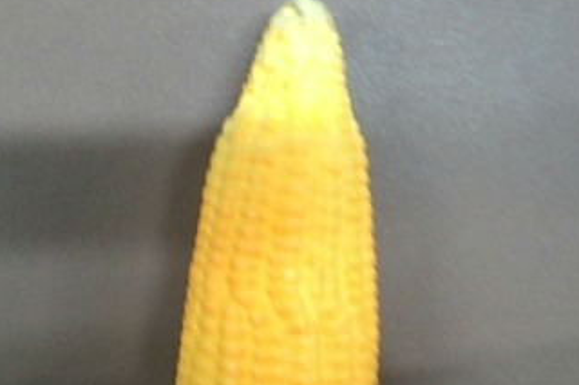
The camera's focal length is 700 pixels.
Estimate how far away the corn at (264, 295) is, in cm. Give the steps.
Actual size ≈ 4.3 cm
Edges: (188, 291), (376, 303)
Size in the image = √((376 − 188)² + (303 − 291)²) = 188 px
Distance = focal length × actual size / size in the image = 700 × 4.3 / 188 = 16.0 cm
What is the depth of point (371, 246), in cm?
16.5
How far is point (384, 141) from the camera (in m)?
0.18
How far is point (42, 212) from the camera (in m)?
0.18
